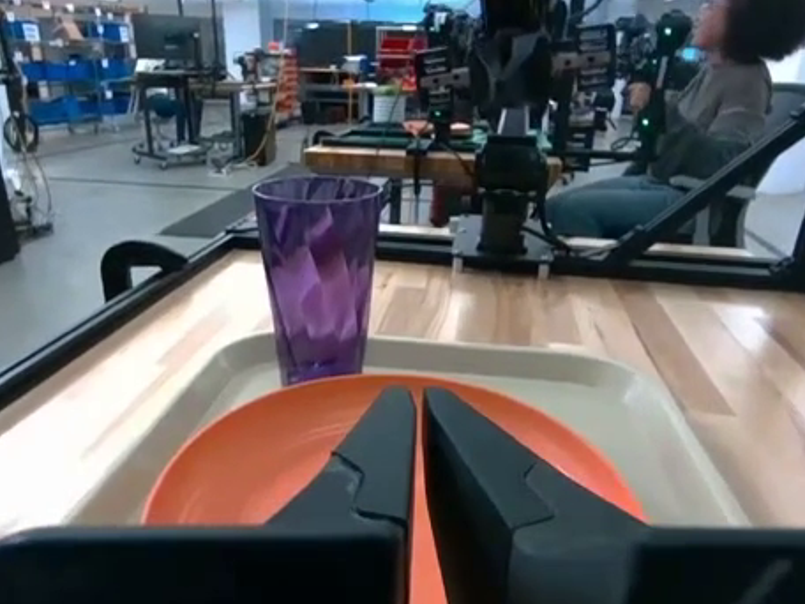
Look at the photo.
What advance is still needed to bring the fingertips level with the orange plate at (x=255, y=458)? ~17.9 centimeters
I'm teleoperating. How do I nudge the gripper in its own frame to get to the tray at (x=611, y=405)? 16.8 centimeters right, 15.8 centimeters down and 29.2 centimeters forward
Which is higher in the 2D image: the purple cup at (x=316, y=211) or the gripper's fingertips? The purple cup at (x=316, y=211)
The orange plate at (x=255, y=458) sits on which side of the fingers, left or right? Left
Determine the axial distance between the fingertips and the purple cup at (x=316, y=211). ~26.4 centimeters
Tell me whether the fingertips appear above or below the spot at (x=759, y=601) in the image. Above
